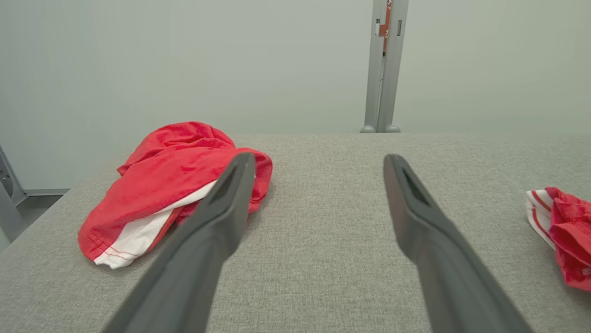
The difference in camera distance, point <575, 122> minus point <464, 157>, is 396 millimetres.
The camera depth at point <43, 169> is 868 millimetres.
Along the camera's viewing axis, point <382, 317> is 223 millimetres out.
The depth of point <394, 111> exceeds that of point <447, 296> by 723 millimetres.
In this image, the depth of point <247, 256> is roughly 273 millimetres.
Measured in 3D, the distance from point <464, 157> to point <447, 296> is 386 millimetres.
The distance separating point <394, 111> and point <382, 317> is roughly 646 millimetres.
